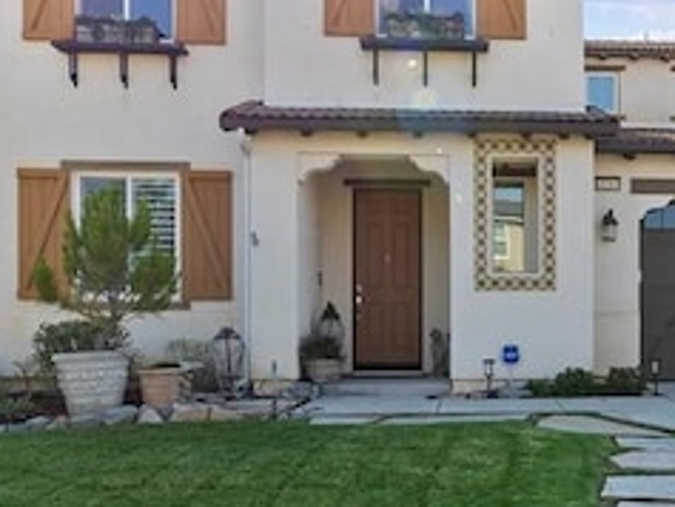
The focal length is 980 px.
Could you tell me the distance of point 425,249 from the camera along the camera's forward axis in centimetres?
1308

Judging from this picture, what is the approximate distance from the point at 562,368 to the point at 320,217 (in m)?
3.66

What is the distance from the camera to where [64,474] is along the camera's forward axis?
312 inches

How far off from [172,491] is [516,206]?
20.2 feet

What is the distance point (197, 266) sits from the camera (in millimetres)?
12574

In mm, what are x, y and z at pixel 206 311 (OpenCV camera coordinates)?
(-1559, 668, 12564)

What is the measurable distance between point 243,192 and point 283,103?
131 cm

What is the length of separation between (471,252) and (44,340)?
4879 mm

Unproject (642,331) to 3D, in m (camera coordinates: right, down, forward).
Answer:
(3.97, 1.02, 12.61)

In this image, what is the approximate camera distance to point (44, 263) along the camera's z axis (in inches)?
459

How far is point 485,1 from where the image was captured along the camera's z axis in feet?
38.0

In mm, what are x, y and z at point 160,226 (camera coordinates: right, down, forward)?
(-2156, -382, 12687)

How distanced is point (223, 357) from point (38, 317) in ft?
7.89

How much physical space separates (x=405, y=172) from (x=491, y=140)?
5.34ft

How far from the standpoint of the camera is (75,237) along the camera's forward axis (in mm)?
10679

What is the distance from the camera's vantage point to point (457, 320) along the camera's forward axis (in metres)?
11.6

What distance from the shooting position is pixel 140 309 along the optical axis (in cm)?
1100

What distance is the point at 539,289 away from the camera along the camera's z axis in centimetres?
1148
